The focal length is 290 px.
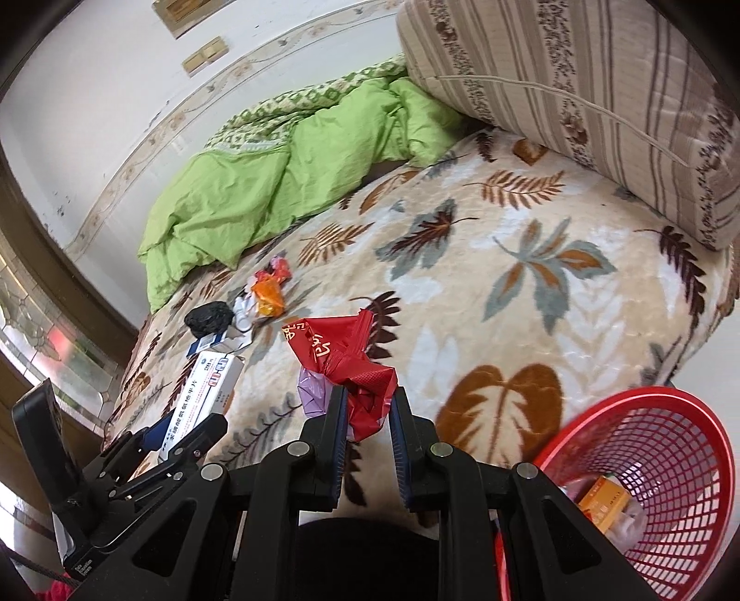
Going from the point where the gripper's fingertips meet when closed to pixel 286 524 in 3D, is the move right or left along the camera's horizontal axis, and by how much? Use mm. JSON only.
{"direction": "left", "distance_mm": 18}

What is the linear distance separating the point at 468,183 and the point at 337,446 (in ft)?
1.59

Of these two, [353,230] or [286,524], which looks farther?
[353,230]

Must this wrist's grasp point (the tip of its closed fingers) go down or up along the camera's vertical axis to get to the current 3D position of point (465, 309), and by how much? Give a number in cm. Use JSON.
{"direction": "up", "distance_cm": 4.5}

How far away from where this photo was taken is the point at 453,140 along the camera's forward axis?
560 millimetres

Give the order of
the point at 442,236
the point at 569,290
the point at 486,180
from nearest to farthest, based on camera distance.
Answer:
the point at 569,290 < the point at 442,236 < the point at 486,180

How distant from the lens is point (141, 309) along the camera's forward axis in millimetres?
1108

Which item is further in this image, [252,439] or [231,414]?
[231,414]

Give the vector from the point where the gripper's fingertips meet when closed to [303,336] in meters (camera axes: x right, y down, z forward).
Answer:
(-0.034, -0.027, 0.019)

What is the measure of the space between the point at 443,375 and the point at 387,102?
0.70 meters

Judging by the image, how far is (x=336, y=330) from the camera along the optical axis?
155mm

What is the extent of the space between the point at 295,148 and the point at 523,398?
75.0 centimetres

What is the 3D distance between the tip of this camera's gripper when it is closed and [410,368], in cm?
12.8

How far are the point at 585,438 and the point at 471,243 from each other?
0.847ft

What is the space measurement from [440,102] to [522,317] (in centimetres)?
61.1

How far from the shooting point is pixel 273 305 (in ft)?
1.33

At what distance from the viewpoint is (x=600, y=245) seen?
0.22 m

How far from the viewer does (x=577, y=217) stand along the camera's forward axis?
265 mm

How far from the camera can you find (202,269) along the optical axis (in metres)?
0.77

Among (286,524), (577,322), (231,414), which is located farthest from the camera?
(231,414)

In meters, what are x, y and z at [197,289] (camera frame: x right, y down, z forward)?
(-0.480, -0.085, 0.710)

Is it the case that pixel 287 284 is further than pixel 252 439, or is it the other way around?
pixel 287 284

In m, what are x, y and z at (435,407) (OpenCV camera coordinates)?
(0.057, 0.071, 0.216)

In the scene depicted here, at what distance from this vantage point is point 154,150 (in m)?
0.71

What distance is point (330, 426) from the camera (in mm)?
88

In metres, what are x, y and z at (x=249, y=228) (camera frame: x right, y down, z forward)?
(-0.296, -0.230, 0.656)

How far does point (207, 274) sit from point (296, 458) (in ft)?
2.67
